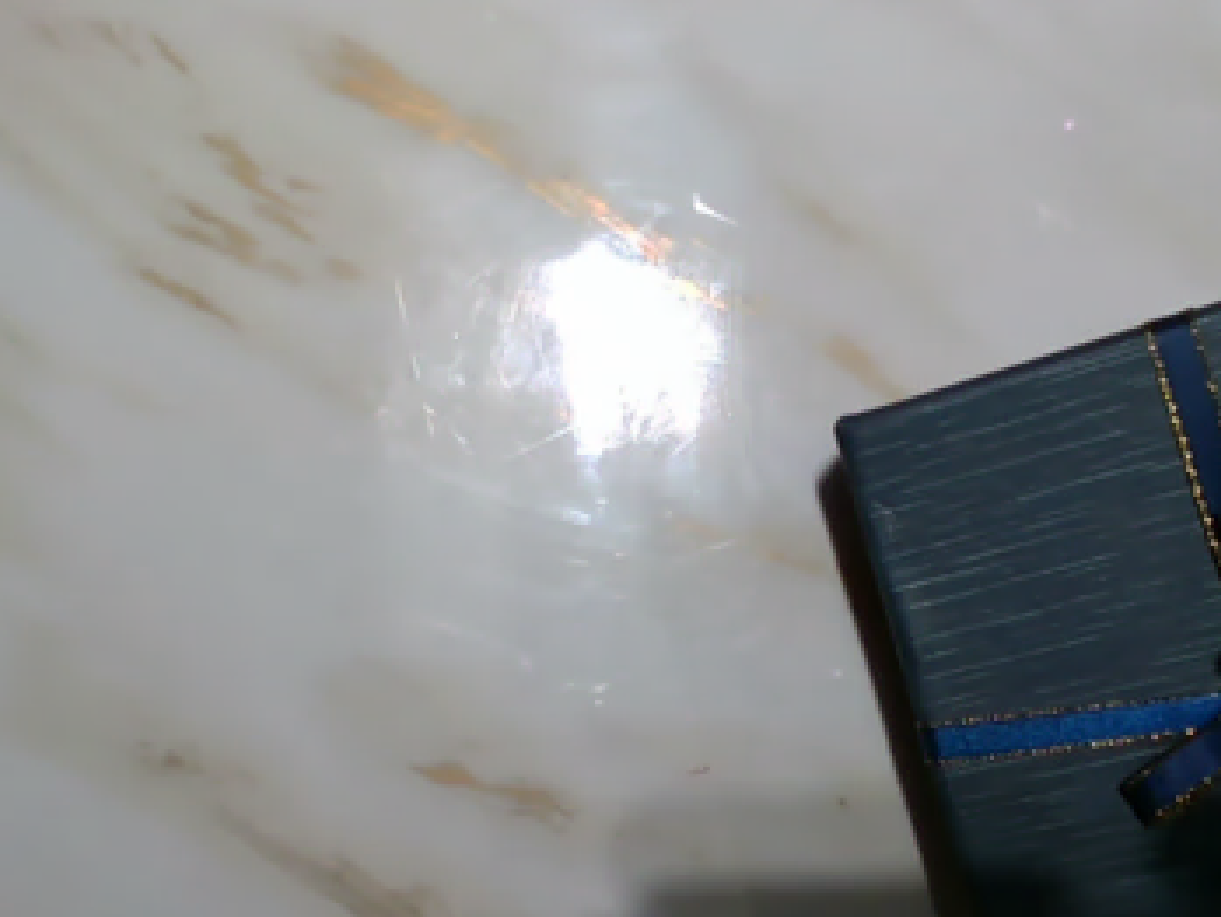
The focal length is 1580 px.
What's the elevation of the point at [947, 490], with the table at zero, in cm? It's 6.9 cm up.
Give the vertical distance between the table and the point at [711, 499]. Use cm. It's 0.0 cm up.
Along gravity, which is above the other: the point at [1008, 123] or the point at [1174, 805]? The point at [1174, 805] is higher.
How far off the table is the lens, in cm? The camera is at 42.4 cm.
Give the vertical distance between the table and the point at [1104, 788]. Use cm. It's 7.3 cm up.
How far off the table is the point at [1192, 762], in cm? It's 7.8 cm up.
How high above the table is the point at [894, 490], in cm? Its height is 6.6 cm.
